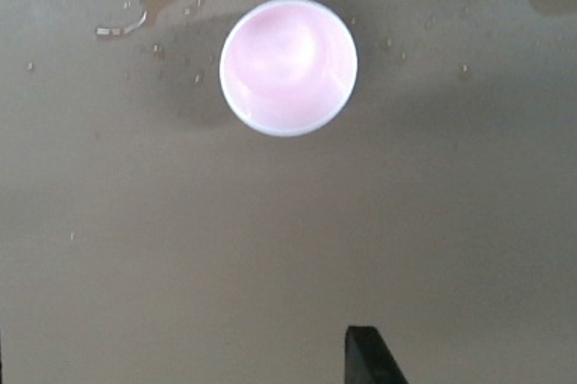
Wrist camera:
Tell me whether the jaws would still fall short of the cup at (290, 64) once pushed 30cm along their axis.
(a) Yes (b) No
(b)

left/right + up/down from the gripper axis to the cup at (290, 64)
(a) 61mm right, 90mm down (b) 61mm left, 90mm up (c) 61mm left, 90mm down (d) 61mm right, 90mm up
(d)

